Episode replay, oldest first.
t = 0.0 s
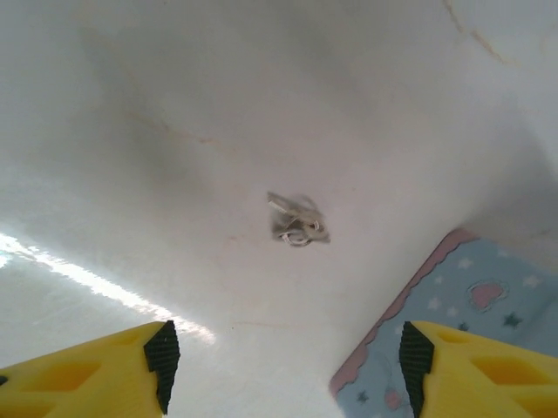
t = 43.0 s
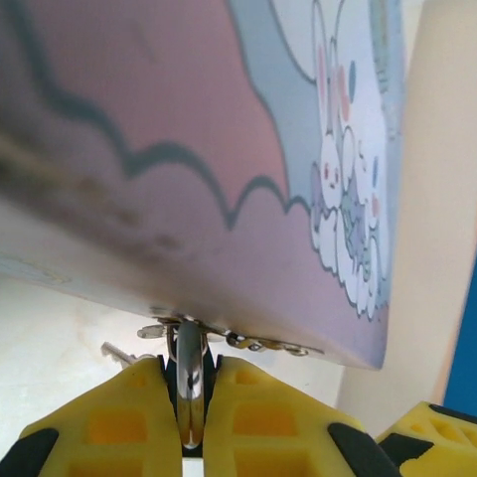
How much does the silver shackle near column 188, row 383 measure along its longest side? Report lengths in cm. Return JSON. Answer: {"answer_cm": 2.3}
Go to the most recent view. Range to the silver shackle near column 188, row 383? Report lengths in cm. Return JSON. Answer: {"answer_cm": 7.2}
